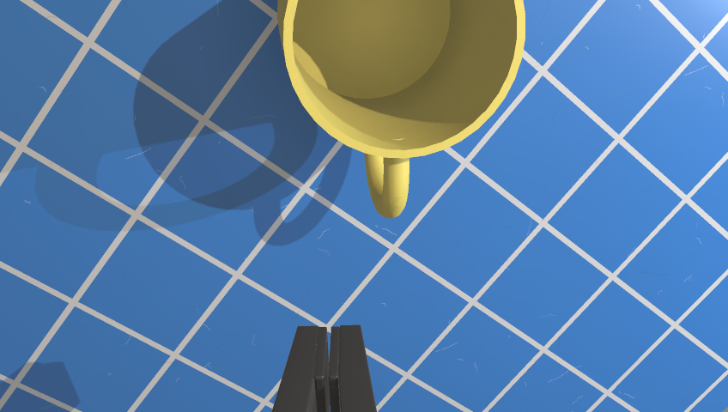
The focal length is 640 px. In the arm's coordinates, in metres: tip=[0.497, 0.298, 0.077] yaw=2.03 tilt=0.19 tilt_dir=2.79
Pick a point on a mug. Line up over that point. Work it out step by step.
Mug: pixel (400, 75)
Spot straight below the gripper: (299, 171)
Error right in the picture ~ 0.050 m
Error up in the picture ~ 0.044 m
Picture right, in the arm's axes = (cos(yaw), sin(yaw)) = (cos(2.03), sin(2.03)) = (-0.443, 0.896)
Picture up, in the arm's axes = (-sin(yaw), cos(yaw)) = (-0.896, -0.443)
Move = error right * picture right + error up * picture up = 0.050 * (-0.443, 0.896) + 0.044 * (-0.896, -0.443) = (-0.062, 0.025) m
New position = tip + move = (0.497, 0.298) + (-0.062, 0.025) = (0.435, 0.323) m
Distance to move = sqrt((-0.062)**2 + 0.025**2) = 0.067 m
Lined up already (within 0.02 m)? 0.067 >= 0.02, so no
